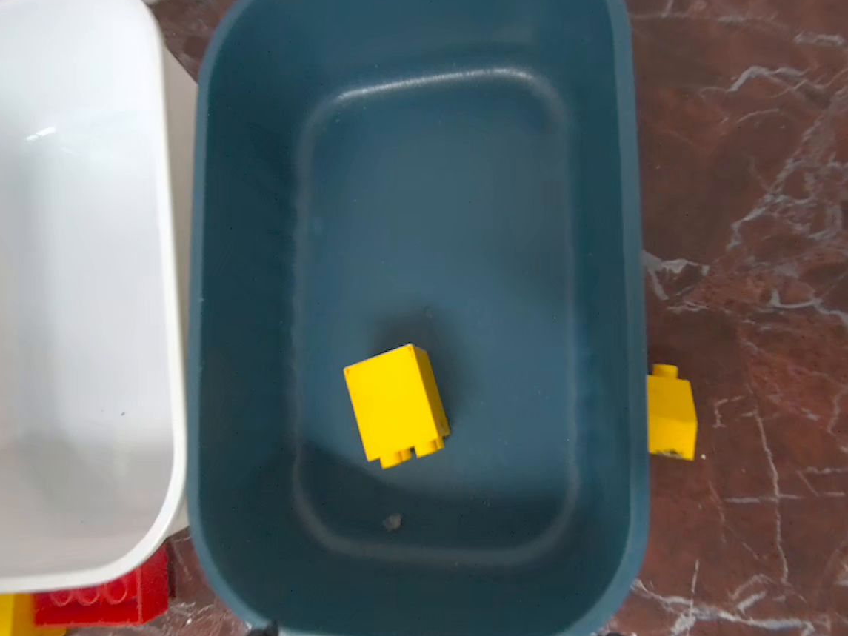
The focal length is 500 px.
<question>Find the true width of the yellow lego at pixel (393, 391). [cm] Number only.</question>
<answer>3.5</answer>
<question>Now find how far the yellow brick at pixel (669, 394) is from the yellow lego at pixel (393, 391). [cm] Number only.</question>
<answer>11.1</answer>
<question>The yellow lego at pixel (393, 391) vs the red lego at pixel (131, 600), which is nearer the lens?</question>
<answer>yellow lego</answer>
